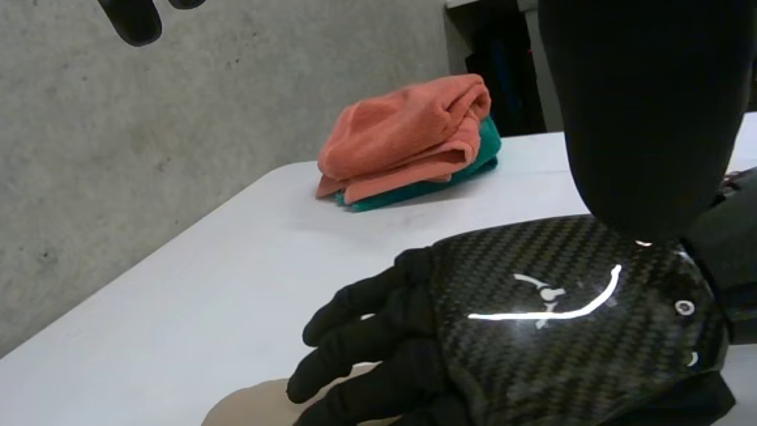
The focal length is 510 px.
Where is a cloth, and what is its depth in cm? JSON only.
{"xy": [410, 135], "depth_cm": 59.1}
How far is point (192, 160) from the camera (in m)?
0.82
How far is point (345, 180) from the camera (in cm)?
67.2
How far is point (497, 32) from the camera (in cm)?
185.3
